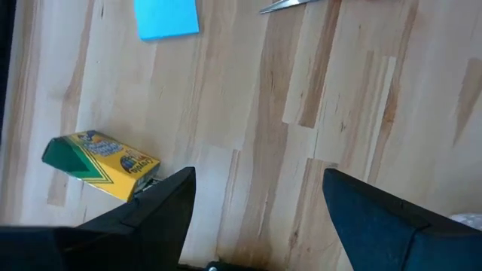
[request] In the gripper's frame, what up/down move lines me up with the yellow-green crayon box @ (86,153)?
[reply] Down: 48 mm.
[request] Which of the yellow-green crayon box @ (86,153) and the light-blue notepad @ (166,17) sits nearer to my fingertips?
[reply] The yellow-green crayon box.
